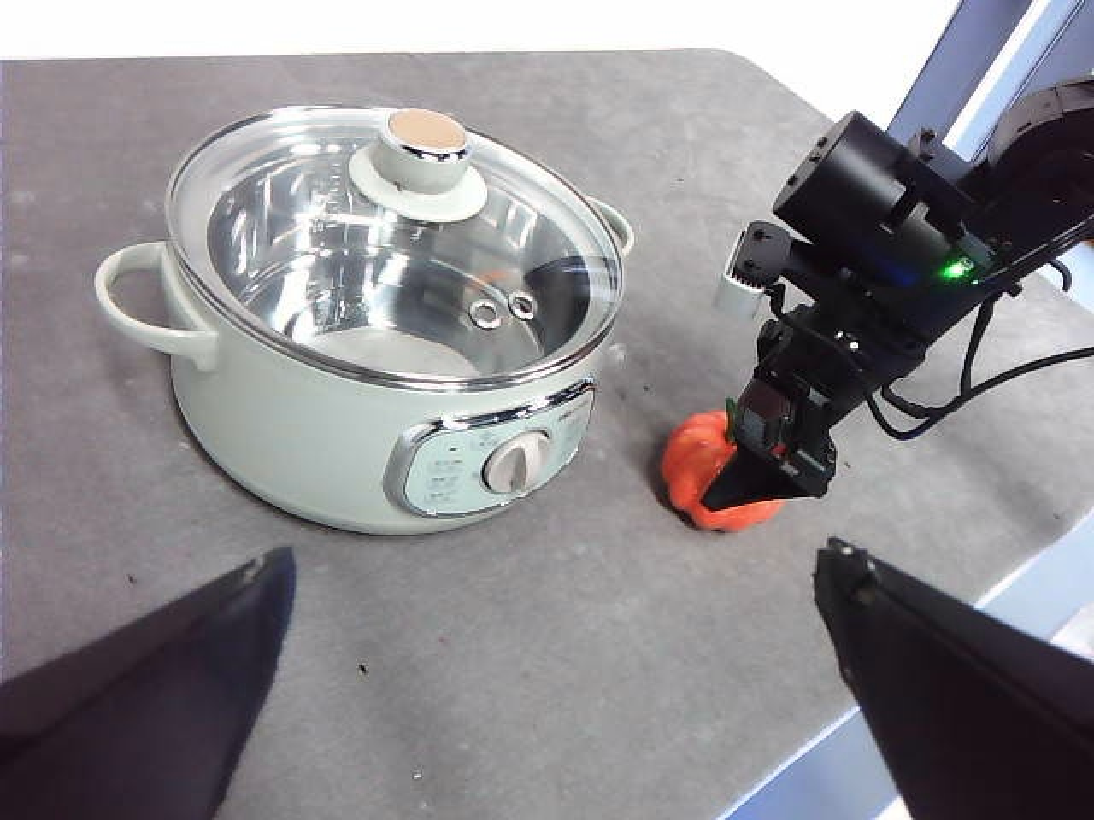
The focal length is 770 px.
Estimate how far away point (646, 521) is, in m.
0.507
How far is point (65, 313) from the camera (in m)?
0.496
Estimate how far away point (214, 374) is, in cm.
37.2
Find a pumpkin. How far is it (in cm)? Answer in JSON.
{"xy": [693, 479], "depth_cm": 48.6}
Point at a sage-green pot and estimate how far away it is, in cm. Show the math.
Position in the image: (344, 429)
Opposite edges: (166, 203), (586, 433)
Apparent span = √((586 - 166)² + (433 - 203)²) = 479 px
Real span ≈ 23.8 cm
Distance = focal length · real span / apparent span = 770 · 23.8 / 479 = 38.3 cm
